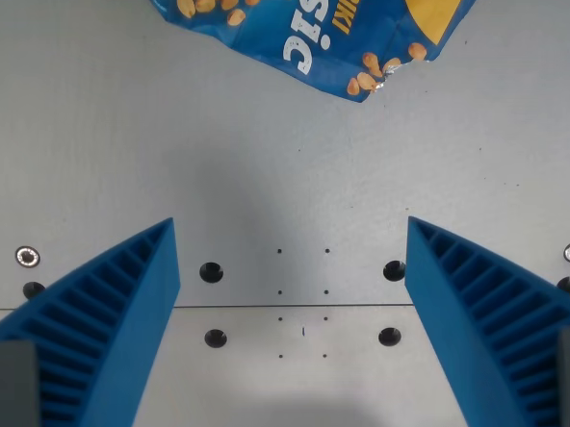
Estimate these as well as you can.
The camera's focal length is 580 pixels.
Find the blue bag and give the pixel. [310, 22]
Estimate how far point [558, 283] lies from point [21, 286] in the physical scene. 41.1 cm
